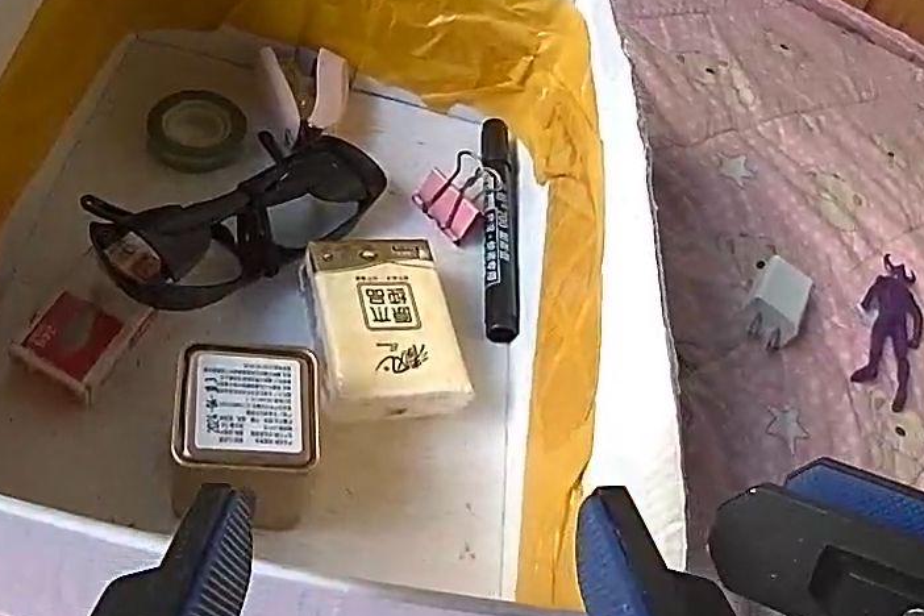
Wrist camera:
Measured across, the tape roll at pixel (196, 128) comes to 4.9cm.
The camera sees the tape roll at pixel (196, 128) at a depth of 37.5cm.
